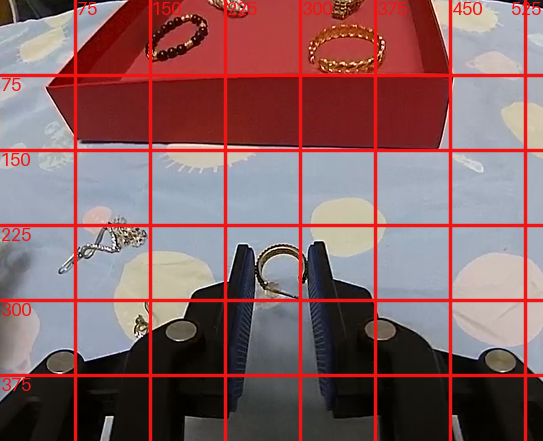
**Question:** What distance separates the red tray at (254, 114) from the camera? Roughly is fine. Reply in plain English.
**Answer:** The depth is 204 mm.

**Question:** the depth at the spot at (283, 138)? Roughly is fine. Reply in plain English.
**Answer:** I'd estimate 214 mm.

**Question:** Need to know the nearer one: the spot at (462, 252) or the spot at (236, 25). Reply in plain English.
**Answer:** The spot at (462, 252) is closer to the camera.

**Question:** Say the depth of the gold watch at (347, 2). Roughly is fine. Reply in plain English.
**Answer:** About 288 mm from the camera.

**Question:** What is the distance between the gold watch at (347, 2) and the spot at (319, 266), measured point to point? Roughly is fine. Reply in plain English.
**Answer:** Close to 266 mm.

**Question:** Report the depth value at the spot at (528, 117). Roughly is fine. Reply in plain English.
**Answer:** Around 200 mm.

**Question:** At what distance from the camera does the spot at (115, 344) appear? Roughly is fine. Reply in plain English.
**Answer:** It's 167 mm away.

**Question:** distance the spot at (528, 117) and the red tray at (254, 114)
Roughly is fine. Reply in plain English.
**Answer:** ~167 mm

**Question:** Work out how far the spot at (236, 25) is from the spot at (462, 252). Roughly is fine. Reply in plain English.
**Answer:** I'd say 267 mm.

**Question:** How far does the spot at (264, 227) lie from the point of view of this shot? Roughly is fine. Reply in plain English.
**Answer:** I'd say 192 mm.

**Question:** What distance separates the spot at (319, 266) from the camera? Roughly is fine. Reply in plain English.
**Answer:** I'd say 112 mm.

